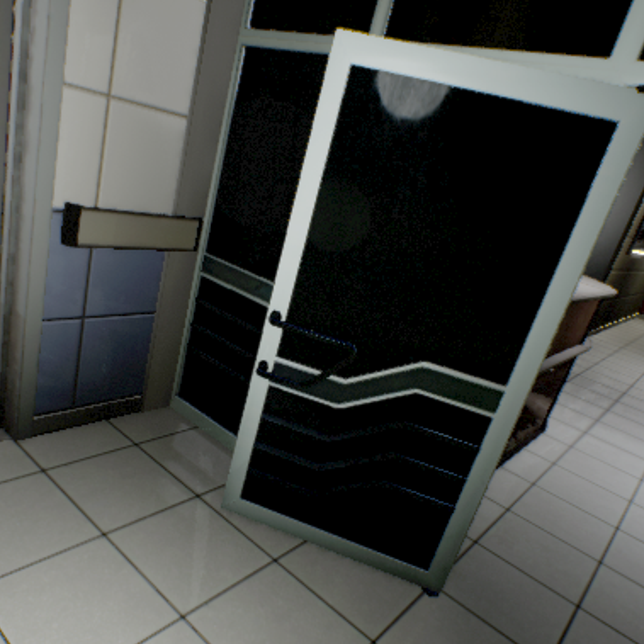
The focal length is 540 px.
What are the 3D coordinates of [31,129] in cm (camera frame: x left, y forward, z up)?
(116, 212, 75)

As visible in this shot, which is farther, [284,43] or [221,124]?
[221,124]

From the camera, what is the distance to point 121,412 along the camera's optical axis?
2.94m

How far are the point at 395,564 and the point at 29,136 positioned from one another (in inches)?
91.5

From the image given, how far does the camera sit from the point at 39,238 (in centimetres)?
222

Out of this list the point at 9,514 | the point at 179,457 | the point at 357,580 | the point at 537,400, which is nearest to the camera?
the point at 9,514

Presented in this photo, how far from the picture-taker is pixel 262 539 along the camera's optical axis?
2306 mm

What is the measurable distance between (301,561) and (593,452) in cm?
307

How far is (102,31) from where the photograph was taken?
2198 mm

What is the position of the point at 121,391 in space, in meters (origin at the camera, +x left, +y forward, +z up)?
(1.12, 2.91, -0.40)

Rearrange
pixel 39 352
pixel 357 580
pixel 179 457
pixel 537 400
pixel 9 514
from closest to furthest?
pixel 9 514 → pixel 357 580 → pixel 39 352 → pixel 179 457 → pixel 537 400

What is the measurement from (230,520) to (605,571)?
1954 mm

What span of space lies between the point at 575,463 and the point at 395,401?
8.48 feet

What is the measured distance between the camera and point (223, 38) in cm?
264

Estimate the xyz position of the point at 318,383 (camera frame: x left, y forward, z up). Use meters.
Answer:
(0.02, 2.20, -0.26)

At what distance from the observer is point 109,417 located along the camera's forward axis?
2885 mm

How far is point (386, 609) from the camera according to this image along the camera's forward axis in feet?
6.97

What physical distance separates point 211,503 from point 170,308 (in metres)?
1.10

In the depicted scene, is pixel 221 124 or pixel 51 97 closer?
pixel 51 97

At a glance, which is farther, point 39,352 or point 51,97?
point 39,352

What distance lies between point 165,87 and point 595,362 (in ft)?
22.5

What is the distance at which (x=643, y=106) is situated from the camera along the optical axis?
1.80 meters

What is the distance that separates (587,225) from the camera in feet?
6.21
